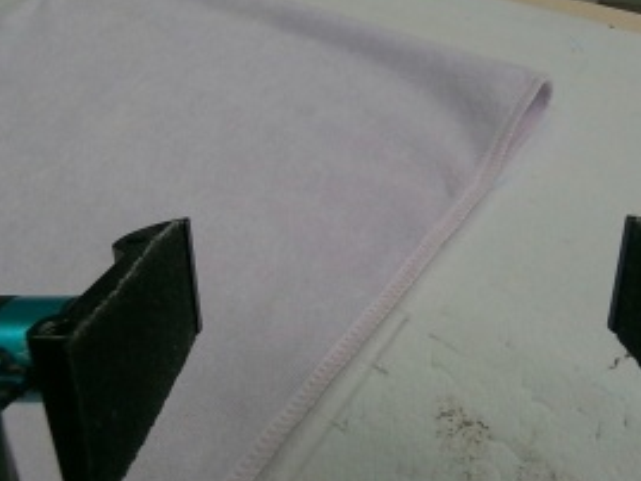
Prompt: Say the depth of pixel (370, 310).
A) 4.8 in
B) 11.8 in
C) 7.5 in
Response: C

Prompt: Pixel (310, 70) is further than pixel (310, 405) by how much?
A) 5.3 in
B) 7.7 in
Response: A

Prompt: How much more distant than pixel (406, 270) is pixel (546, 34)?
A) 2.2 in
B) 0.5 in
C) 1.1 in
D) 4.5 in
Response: D

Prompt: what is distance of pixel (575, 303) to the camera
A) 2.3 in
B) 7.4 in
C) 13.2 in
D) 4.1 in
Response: B

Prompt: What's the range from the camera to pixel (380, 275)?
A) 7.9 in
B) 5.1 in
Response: A

